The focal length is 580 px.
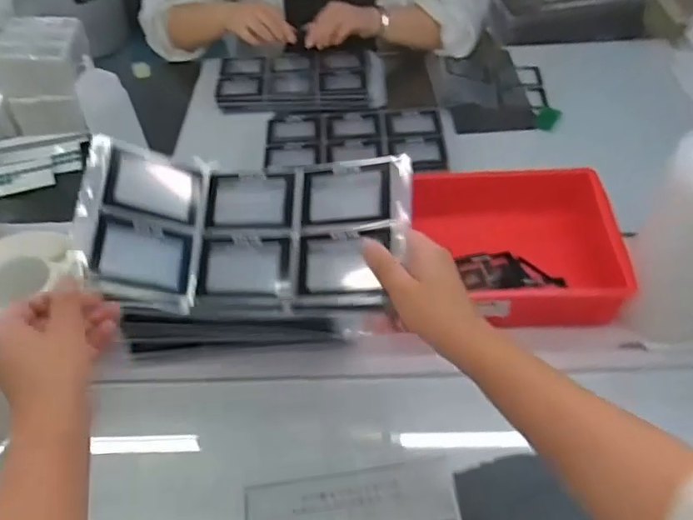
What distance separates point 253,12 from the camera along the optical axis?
1007mm

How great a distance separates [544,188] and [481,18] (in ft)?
1.679

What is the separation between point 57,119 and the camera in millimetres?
1025

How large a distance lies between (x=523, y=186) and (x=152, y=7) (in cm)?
79.6

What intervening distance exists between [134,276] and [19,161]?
2.049 feet

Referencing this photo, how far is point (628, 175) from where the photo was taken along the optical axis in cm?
104.4

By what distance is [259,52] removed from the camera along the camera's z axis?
113.3 cm

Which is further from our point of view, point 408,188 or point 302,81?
point 302,81

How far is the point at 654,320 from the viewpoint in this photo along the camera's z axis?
2.286 feet

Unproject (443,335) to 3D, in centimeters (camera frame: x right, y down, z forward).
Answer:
(7.7, 6.0, 46.3)

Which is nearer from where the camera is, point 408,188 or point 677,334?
point 408,188

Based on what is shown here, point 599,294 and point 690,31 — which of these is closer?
point 599,294

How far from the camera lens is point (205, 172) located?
0.566m

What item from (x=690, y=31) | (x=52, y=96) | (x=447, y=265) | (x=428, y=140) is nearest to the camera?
(x=447, y=265)

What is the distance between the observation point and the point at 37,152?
39.16 inches

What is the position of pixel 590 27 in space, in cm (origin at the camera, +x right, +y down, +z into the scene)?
(58.6, -55.8, 140.1)

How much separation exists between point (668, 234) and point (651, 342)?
0.141 metres

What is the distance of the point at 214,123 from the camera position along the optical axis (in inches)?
39.55

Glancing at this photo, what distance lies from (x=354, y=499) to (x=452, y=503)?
100 millimetres

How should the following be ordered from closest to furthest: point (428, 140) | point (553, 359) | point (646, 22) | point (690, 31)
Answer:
point (553, 359) < point (428, 140) < point (690, 31) < point (646, 22)

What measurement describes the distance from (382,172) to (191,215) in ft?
0.602

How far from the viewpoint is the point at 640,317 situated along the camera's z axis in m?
0.708

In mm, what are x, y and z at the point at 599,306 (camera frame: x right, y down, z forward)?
(306, 56, 706)
